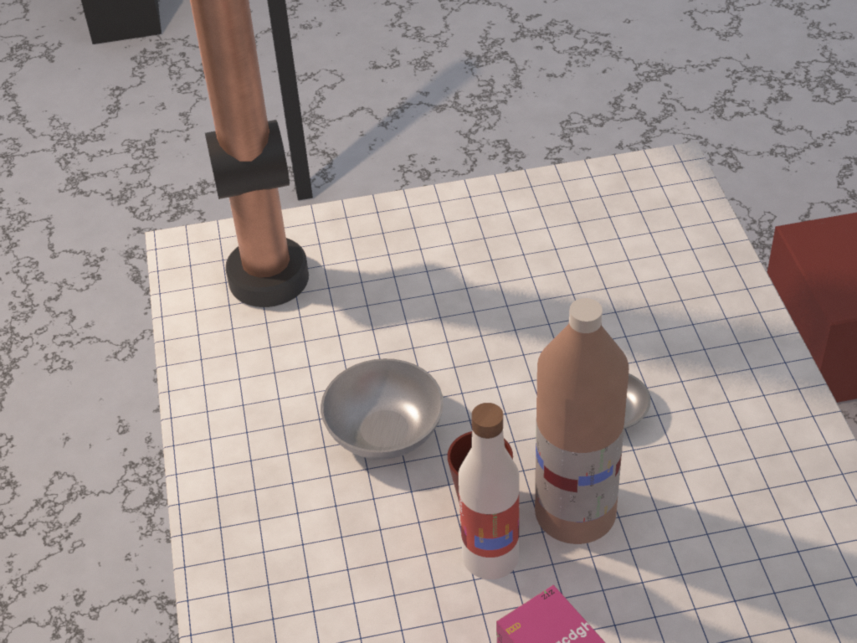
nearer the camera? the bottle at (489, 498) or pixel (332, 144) The bottle at (489, 498).
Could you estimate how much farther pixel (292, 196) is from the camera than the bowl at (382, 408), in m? 1.63 m.
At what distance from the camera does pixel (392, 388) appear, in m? 1.61 m.
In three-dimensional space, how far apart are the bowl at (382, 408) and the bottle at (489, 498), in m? 0.30 m.
